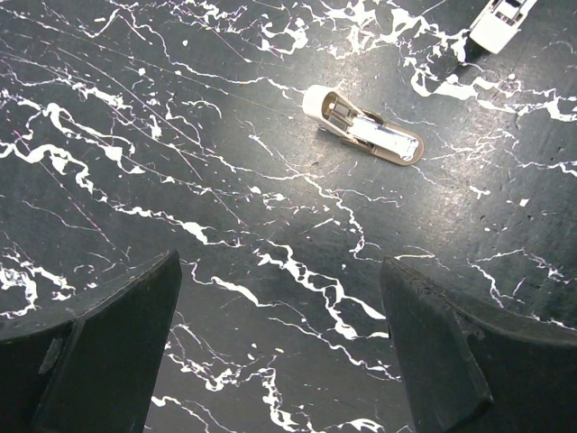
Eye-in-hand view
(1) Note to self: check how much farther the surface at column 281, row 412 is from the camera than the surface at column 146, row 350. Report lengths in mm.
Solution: 211
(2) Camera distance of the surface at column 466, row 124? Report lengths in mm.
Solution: 280
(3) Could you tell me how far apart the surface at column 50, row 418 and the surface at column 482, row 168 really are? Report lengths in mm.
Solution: 306
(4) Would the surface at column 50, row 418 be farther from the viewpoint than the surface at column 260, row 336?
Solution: nope
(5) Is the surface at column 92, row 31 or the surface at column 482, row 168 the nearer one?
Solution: surface at column 482, row 168
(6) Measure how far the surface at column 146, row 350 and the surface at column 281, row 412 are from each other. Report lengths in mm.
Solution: 256
